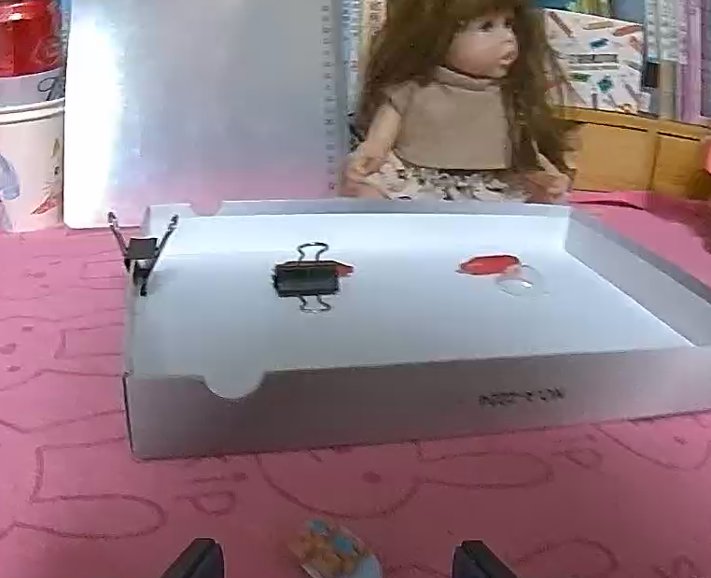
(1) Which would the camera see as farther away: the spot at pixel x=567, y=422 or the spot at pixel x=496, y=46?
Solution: The spot at pixel x=496, y=46.
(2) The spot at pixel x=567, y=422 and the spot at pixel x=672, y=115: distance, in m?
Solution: 0.548 meters.
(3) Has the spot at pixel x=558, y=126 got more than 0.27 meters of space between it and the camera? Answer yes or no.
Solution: Yes.
